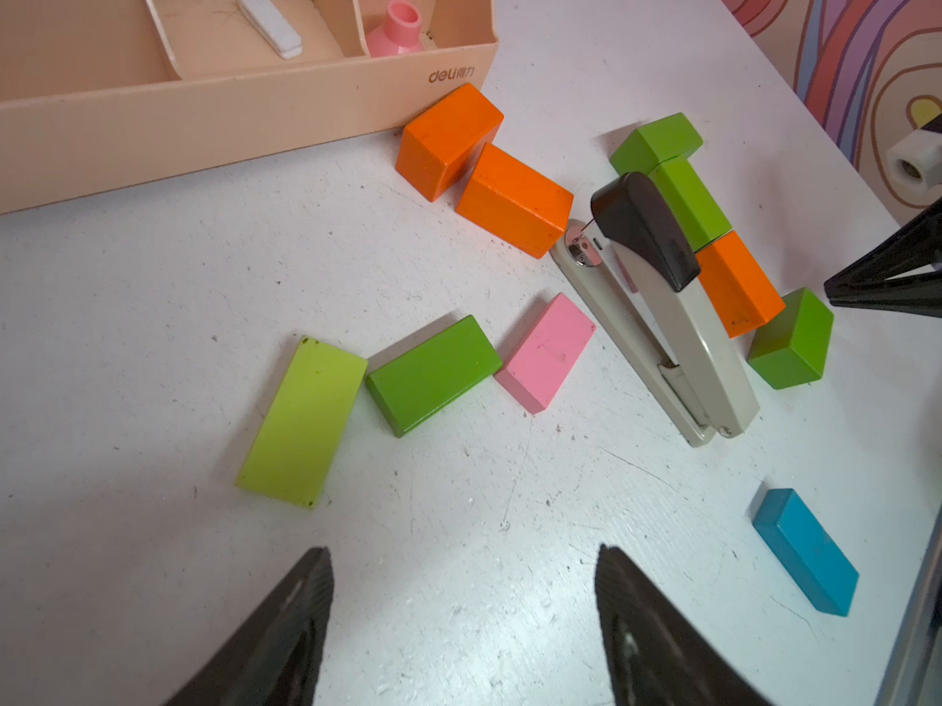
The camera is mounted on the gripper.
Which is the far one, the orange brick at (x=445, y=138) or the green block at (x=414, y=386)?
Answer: the orange brick
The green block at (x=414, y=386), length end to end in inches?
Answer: 2 in
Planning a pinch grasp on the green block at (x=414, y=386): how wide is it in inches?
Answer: 1 in
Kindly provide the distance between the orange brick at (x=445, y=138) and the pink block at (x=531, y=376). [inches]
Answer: 5 in
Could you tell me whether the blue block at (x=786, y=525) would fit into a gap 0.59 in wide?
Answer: no
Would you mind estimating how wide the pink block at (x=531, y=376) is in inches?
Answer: 1 in
